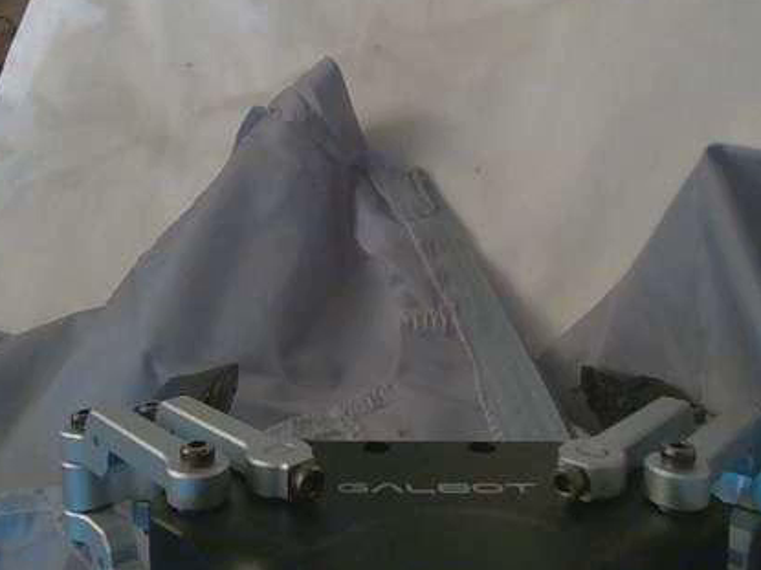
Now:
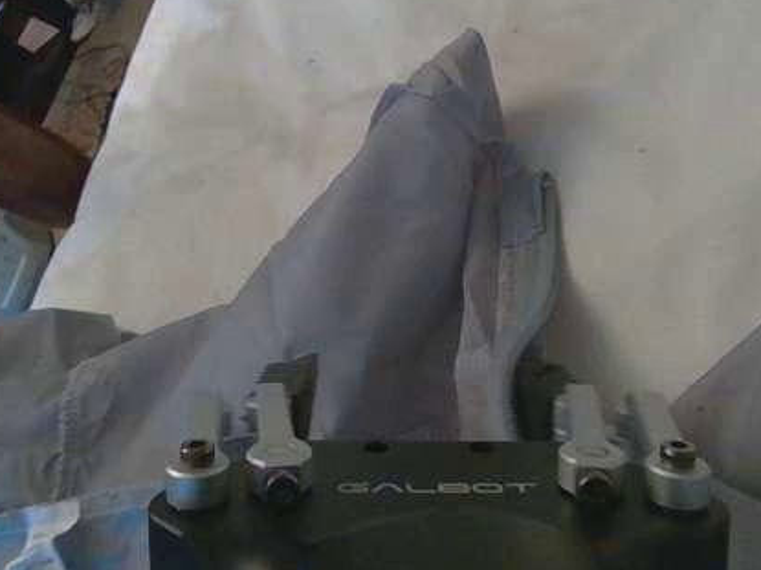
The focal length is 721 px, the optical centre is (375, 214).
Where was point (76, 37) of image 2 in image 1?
out of view
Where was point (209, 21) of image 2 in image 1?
[91, 14]
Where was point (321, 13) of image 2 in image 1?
[201, 16]
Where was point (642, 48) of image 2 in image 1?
[486, 73]
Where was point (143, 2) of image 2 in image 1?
out of view
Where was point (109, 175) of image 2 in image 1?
out of view
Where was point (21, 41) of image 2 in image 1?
out of view
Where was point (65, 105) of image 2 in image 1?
out of view
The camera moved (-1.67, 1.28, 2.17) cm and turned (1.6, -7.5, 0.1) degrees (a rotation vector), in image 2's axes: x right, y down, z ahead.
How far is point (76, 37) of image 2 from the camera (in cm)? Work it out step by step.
Same point in image 1: out of view, so can't triangulate
Depth by eye: about 340.6 cm
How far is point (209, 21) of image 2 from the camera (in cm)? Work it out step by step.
Same point in image 1: (91, 14)
Lens distortion: small
With the camera's turn undone = (91, 14) rotated by (-1.6, 7.5, -0.1) degrees = (197, 44)
Disparity in y = 44 - 21 = 23 px
Pixels from centre = 44 - 214 = -170 px
Depth = (focal length * move down - pixels from centre * move ahead) / disparity = (721 * 1.28 - (-170) * 2.17) / 23 = (922.88 - (-368.9)) / 23 = 1291.78 / 23 = 56.2 cm
